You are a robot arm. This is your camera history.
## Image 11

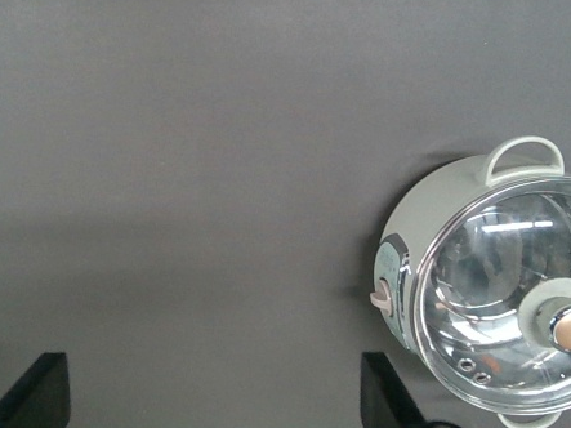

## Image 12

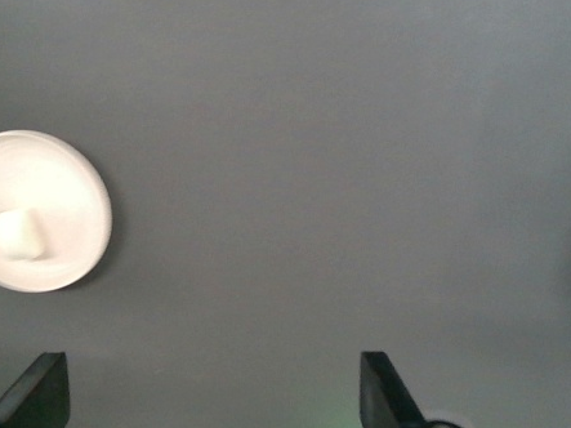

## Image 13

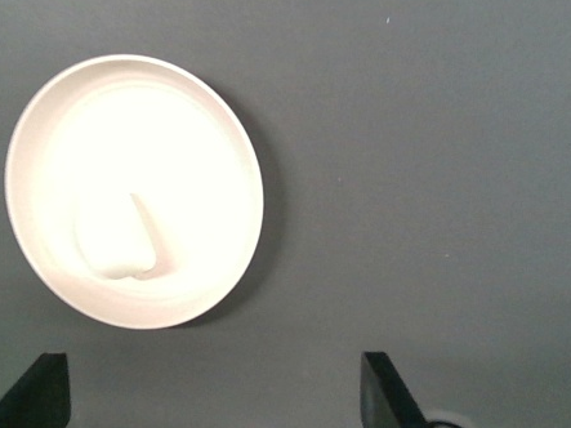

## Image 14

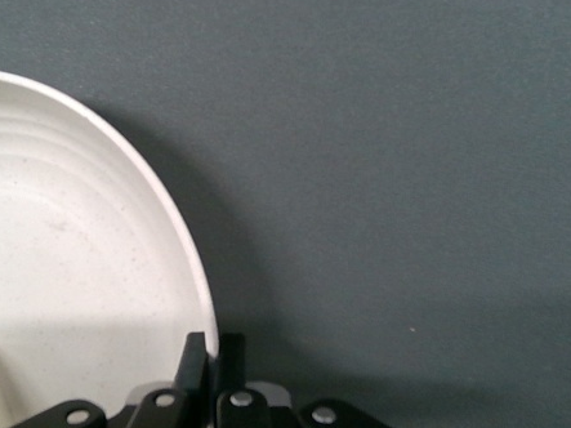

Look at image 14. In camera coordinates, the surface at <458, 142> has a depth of 16.2 centimeters.
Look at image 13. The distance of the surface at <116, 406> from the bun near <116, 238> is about 15.6 centimeters.
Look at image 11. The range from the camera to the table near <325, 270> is 61.3 centimeters.
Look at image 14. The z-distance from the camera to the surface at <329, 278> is 17.0 centimeters.
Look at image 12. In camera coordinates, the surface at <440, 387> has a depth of 68.2 centimeters.
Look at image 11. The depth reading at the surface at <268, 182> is 57.7 centimeters.
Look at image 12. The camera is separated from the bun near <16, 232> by 55.7 centimeters.
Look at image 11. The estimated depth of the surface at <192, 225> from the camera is 58.2 centimeters.
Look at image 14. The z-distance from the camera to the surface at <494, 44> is 15.9 centimeters.
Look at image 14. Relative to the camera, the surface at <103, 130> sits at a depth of 14.4 centimeters.
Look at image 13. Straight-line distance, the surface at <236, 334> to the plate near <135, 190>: 13.3 centimeters.
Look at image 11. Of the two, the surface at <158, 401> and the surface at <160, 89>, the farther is the surface at <158, 401>.
